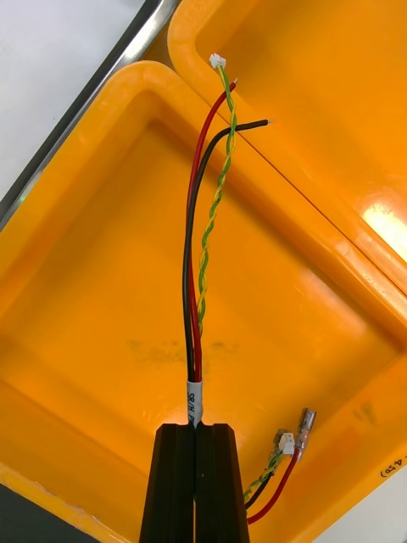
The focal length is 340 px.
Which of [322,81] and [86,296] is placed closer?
[322,81]

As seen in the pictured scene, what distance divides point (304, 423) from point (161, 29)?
13.70 inches

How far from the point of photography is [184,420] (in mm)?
320

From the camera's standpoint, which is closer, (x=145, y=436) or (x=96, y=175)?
(x=96, y=175)

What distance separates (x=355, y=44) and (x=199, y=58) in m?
0.138

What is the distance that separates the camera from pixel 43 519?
33.4 cm

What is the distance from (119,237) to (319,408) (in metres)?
0.246

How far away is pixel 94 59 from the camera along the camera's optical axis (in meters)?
0.239

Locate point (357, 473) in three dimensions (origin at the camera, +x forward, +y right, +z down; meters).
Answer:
(0.272, 0.132, 0.166)

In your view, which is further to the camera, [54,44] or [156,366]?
[156,366]

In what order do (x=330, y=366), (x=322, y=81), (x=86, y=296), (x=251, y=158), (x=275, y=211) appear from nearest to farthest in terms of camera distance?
(x=251, y=158), (x=275, y=211), (x=322, y=81), (x=86, y=296), (x=330, y=366)

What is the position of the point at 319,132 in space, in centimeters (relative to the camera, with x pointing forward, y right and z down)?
(25.7, 9.5, -10.7)

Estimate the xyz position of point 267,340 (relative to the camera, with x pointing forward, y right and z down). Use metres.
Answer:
(0.301, 0.064, 0.062)

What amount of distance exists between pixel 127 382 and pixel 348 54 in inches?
12.66

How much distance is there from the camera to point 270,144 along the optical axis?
0.197 m

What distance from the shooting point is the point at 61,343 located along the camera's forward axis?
296 mm

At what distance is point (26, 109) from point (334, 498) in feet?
1.283

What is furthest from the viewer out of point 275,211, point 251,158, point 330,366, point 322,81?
point 330,366

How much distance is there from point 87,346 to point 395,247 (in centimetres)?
28.0

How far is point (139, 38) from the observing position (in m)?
0.229

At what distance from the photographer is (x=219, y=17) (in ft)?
0.628

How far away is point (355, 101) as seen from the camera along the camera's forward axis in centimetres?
25.2

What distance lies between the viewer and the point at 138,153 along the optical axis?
258mm
